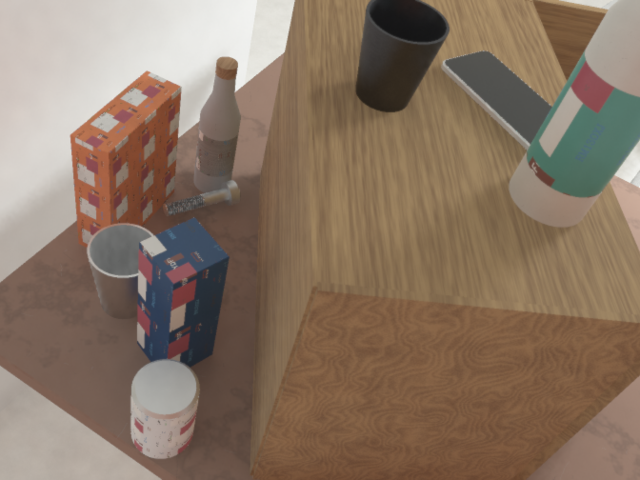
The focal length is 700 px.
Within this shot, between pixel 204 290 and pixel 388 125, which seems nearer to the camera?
pixel 388 125

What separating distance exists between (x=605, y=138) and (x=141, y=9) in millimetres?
859

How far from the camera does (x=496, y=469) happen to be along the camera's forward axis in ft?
2.70

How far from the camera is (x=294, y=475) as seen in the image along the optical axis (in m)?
0.82

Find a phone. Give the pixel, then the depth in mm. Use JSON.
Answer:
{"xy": [499, 93], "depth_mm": 762}

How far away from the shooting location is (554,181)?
619 millimetres

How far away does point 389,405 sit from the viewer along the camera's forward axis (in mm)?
695

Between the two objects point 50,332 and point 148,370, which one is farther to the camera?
point 50,332

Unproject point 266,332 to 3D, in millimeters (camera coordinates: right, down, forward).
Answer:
(-64, 110, 828)

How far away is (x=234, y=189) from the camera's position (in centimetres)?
108.0

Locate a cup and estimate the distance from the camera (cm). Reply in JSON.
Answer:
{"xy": [117, 259], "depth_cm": 93.2}

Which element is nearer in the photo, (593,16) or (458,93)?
(458,93)

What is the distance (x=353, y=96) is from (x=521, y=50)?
255mm

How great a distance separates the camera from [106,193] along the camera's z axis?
88.9 centimetres

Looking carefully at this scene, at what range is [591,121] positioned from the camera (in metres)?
0.57

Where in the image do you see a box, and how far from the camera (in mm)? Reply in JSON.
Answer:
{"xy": [127, 156], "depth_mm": 885}

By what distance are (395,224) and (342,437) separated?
26.6cm

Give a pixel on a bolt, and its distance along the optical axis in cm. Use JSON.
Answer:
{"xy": [206, 199], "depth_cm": 106.6}

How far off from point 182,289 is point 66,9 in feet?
1.70

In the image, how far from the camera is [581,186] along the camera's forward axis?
0.61m

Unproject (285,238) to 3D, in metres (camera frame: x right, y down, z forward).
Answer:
(-0.037, -0.002, 0.750)
